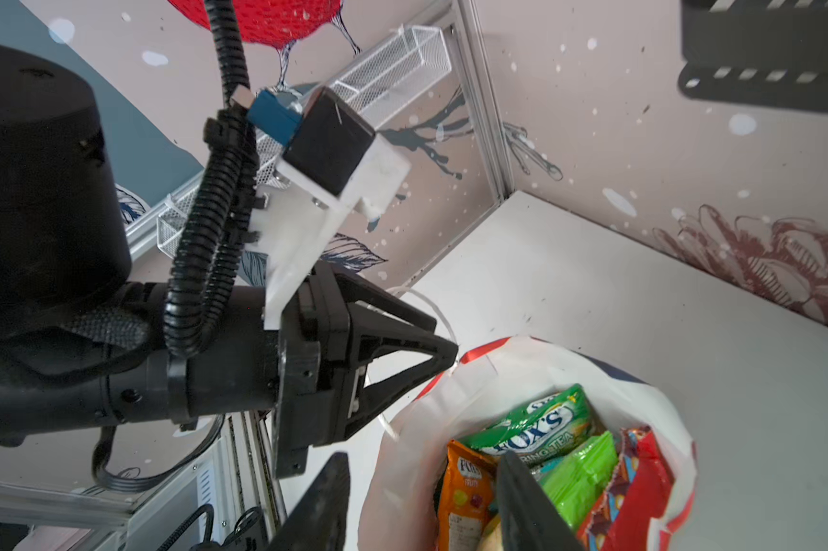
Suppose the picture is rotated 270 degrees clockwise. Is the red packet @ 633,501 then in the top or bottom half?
top
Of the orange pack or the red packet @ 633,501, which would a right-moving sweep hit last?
the red packet
